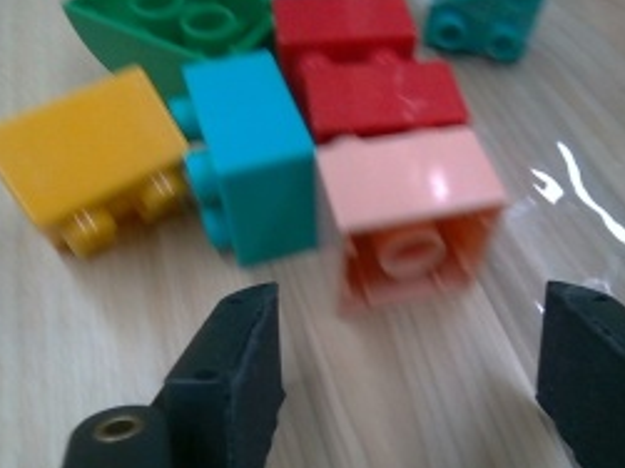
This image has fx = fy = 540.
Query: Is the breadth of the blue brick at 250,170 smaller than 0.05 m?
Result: yes
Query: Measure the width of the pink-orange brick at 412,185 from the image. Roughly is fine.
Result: 0.03 m, roughly.
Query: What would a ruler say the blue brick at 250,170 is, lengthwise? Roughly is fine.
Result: Roughly 0.04 m at its longest.
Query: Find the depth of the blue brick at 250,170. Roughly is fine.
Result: 0.10 m or so.
